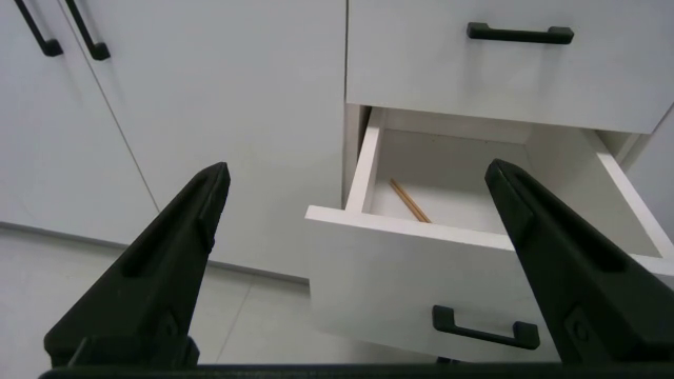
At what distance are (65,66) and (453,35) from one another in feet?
1.814

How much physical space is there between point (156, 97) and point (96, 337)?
53.0 cm

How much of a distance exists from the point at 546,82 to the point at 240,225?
534mm

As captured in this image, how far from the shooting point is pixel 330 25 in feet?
1.316

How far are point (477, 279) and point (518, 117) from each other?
8.92 inches

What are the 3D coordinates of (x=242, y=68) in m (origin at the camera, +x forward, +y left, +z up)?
(0.457, 0.123, 0.169)

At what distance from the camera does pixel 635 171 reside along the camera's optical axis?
0.445 meters

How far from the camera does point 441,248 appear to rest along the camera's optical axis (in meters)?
0.304

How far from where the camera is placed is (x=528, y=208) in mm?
105

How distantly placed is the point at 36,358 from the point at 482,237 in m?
0.924

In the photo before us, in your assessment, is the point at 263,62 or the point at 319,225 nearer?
the point at 319,225

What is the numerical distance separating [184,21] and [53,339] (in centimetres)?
46.2

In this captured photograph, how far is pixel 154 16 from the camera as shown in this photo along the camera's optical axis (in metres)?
0.436

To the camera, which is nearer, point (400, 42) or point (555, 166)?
point (400, 42)

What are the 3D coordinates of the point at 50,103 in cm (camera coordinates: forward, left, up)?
(56.6, 47.1, 15.2)

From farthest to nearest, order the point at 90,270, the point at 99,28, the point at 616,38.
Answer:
the point at 90,270 → the point at 99,28 → the point at 616,38

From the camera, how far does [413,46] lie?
1.309ft

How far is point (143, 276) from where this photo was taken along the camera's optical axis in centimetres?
8.2

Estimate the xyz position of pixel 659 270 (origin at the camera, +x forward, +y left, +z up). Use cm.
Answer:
(29.5, -28.0, -6.4)

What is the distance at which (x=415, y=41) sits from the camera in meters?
0.394

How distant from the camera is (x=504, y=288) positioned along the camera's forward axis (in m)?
0.324

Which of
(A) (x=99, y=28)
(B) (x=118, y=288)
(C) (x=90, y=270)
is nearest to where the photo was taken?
(B) (x=118, y=288)

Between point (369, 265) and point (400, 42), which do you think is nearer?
point (369, 265)
